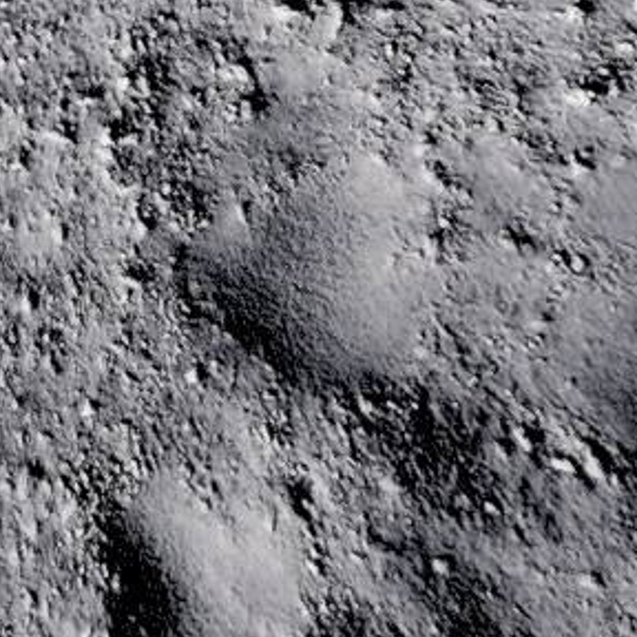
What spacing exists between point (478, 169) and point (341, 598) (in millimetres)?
1615

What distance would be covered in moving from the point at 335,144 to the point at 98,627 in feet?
6.99

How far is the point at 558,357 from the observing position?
102 inches

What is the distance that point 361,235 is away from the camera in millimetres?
2847

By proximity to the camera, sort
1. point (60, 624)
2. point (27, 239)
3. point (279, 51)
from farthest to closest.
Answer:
1. point (27, 239)
2. point (279, 51)
3. point (60, 624)

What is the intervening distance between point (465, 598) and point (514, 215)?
1301 millimetres

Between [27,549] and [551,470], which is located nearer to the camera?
[551,470]

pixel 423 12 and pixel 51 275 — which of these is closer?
pixel 423 12

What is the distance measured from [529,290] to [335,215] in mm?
775

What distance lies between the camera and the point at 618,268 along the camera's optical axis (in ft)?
8.48

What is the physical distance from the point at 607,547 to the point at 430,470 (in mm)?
548

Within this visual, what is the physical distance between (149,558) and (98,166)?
5.75 ft

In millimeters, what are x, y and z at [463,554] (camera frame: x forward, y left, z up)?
(2554, -443, -740)

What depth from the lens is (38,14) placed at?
3563 mm

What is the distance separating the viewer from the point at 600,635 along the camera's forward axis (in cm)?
242

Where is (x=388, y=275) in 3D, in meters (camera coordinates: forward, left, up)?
(2.79, -0.25, 0.18)

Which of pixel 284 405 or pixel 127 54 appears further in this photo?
pixel 127 54

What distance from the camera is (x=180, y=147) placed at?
10.4ft

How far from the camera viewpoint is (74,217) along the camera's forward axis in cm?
325

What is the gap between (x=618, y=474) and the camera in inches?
97.6

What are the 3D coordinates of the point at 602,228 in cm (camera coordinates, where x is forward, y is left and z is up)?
(262, -96, 33)

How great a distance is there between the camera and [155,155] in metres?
3.19

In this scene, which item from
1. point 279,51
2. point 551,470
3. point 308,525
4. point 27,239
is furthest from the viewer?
point 27,239
